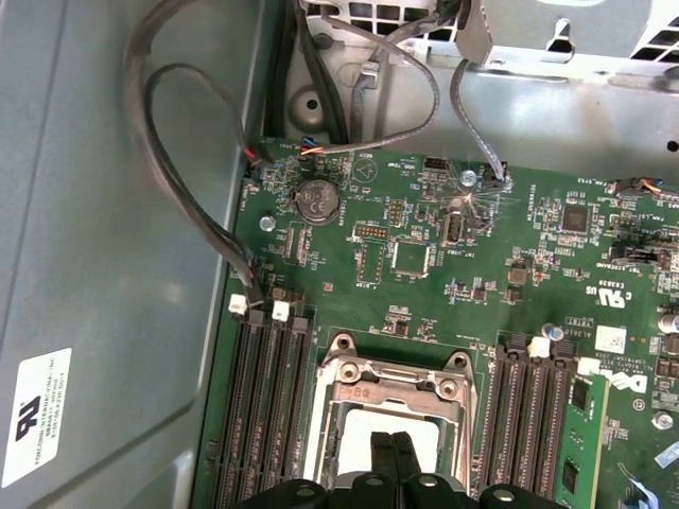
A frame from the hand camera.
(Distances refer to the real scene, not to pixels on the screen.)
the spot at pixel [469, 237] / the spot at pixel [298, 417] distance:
5 inches
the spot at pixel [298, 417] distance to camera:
8 inches
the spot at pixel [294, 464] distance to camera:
8 inches
